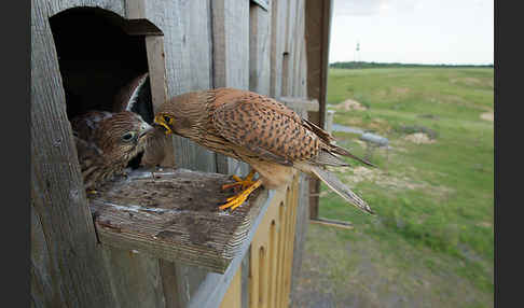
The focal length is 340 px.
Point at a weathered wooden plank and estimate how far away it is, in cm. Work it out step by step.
Pixel: (174, 217)
Edge pixels: (92, 206), (249, 227)
Size in the image = √((249 - 92)² + (227 - 206)²) = 158 px
Actual size ≈ 19.0 cm
Distance = focal length × actual size / size in the image = 340 × 19.0 / 158 = 40.9 cm
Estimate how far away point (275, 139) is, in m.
0.54
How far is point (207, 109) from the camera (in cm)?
52.3
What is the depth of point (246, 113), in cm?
51.7
